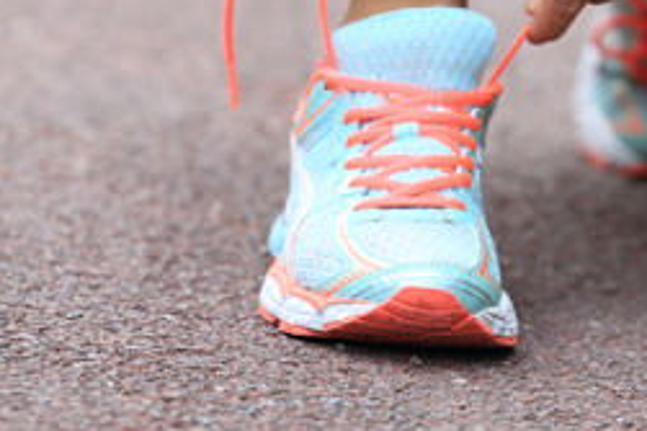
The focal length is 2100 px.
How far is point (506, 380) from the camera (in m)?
0.81
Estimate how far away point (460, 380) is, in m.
0.80
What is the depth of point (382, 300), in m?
0.80
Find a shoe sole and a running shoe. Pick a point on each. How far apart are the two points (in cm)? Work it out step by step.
Shoe sole: pixel (387, 318), depth ≈ 79.6 cm
Running shoe: pixel (393, 189), depth ≈ 83.1 cm
Gap across the image ≈ 4.7 cm
Depth gap = 83.1 − 79.6 = 3.5 cm
Straight-line distance = √(gap across the image² + depth gap²) = √(4.7² + 3.5²) = 5.9 cm
